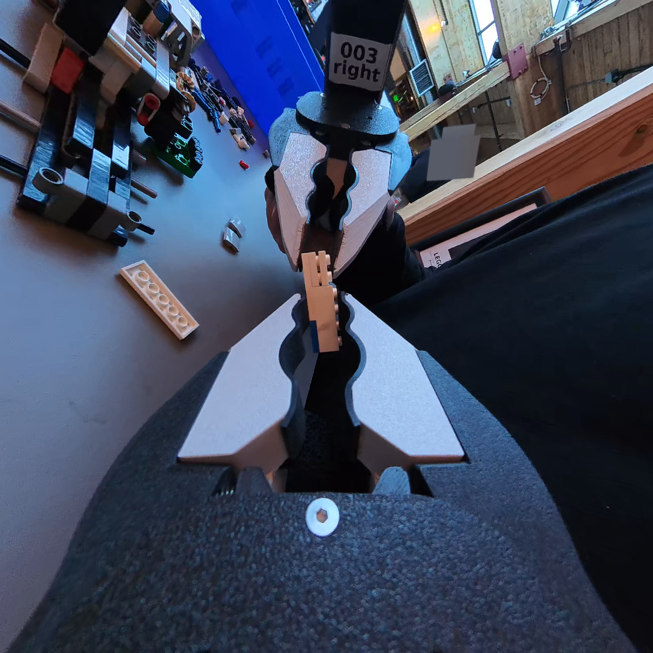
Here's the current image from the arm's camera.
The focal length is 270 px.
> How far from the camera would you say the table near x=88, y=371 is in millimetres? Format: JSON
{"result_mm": 120}
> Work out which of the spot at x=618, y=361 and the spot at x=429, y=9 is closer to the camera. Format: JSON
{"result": "spot at x=618, y=361"}
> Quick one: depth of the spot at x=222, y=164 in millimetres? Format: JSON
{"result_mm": 281}
